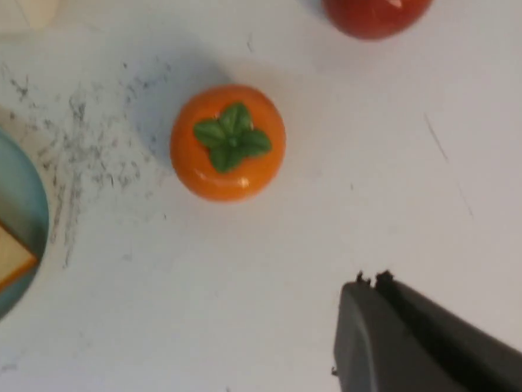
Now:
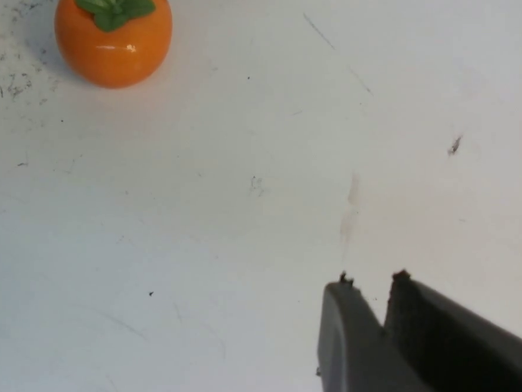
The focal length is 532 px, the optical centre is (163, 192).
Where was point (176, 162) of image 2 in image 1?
[267, 275]
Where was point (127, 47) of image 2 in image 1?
[240, 180]
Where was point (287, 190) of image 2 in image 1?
hidden
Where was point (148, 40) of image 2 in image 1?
[260, 172]
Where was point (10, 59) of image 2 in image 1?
[121, 146]
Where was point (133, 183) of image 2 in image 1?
[225, 294]
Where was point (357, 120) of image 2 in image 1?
[454, 249]
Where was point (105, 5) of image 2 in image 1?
[222, 135]
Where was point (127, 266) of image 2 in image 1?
[213, 375]
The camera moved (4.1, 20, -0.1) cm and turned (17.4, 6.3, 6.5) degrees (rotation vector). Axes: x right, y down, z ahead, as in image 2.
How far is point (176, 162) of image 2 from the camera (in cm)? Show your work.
In image 1: (267, 275)
Lens distortion: small
With the camera's turn undone = (267, 275) rotated by (-17.4, -6.3, -6.5) degrees = (233, 441)
Parallax in y = 441 - 162 = 279 px
Pixels from centre = 441 - 192 = 249 px
Depth = (focal length × move down - pixels from centre × move ahead) / parallax = (532 × 20 - 249 × (-0.1)) / 279 = (10640 - (-24.9)) / 279 = 10664.9 / 279 = 38.2 cm
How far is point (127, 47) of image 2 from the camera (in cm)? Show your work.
In image 1: (240, 180)
Lens distortion: small
With the camera's turn undone = (240, 180) rotated by (-17.4, -6.3, -6.5) degrees = (190, 339)
Parallax in y = 339 - 47 = 292 px
Pixels from centre = 339 - 192 = 147 px
Depth = (focal length × move down - pixels from centre × move ahead) / parallax = (532 × 20 - 147 × (-0.1)) / 292 = (10640 - (-14.7)) / 292 = 10654.7 / 292 = 36.5 cm
